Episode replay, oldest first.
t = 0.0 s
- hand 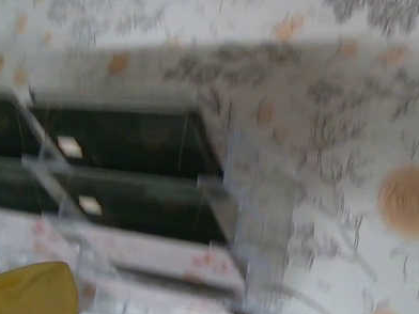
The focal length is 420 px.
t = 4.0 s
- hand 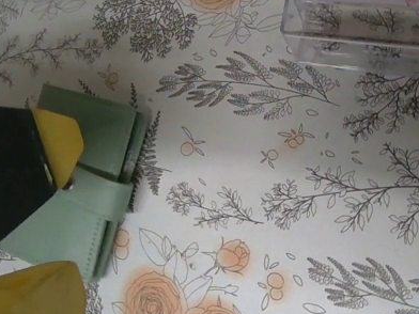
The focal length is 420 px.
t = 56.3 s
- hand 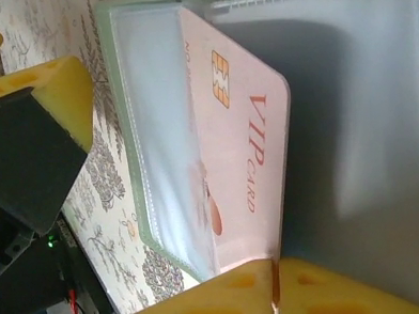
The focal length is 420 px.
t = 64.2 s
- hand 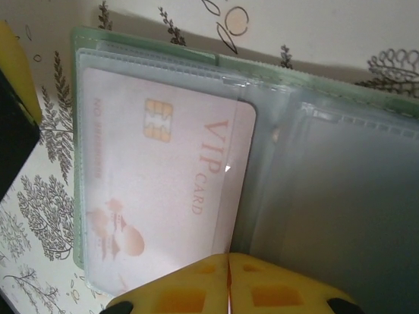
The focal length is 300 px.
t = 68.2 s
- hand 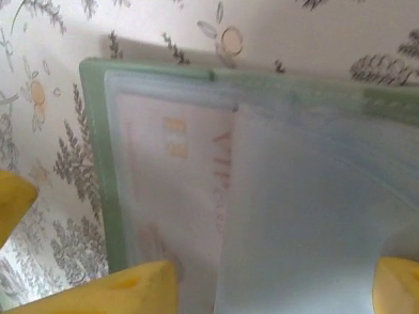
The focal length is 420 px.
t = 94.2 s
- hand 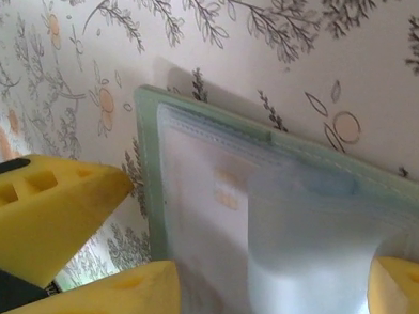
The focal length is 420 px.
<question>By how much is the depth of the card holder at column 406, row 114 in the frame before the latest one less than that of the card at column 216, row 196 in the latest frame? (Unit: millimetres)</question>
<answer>40 mm</answer>
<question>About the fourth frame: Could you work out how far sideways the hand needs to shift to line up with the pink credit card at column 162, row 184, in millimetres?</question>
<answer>left: 21 mm</answer>
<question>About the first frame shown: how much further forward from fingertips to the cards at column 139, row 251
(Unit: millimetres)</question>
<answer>90 mm</answer>
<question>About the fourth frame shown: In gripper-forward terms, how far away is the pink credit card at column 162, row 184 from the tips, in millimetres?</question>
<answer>13 mm</answer>
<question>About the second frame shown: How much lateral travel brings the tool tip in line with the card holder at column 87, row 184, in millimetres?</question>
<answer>left: 102 mm</answer>
